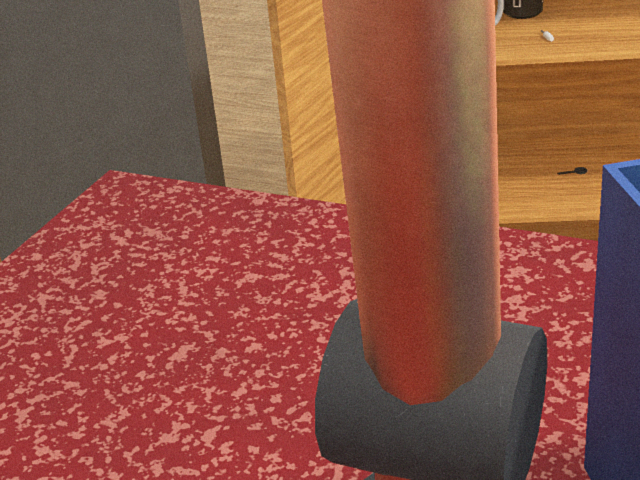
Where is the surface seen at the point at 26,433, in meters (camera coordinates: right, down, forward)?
(-0.208, 0.137, 0.774)

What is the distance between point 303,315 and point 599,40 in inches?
43.60

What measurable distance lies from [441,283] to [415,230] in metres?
0.03

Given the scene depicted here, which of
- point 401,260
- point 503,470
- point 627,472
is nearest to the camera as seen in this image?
point 401,260

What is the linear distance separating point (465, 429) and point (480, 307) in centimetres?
6.2

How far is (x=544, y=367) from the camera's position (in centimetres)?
58.5

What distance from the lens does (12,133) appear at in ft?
6.58

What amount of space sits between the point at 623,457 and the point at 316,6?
95.6cm

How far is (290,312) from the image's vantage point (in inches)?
34.40

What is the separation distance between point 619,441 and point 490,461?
0.463 ft

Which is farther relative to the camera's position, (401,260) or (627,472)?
(627,472)

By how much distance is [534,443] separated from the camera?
0.59 metres

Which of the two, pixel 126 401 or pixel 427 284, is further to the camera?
pixel 126 401

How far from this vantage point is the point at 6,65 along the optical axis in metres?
1.93

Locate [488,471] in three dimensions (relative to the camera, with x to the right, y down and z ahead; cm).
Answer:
(8.1, 11.1, 52.5)

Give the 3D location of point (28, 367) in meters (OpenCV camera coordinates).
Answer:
(-0.224, 0.098, 0.840)

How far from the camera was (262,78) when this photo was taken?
330.2 cm

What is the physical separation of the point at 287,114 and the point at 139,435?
760 mm

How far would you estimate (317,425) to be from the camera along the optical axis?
1.827 ft

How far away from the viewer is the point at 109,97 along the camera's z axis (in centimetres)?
186.8

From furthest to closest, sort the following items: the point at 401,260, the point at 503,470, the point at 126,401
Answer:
1. the point at 126,401
2. the point at 503,470
3. the point at 401,260

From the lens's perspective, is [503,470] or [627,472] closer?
[503,470]

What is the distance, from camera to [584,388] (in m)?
0.77
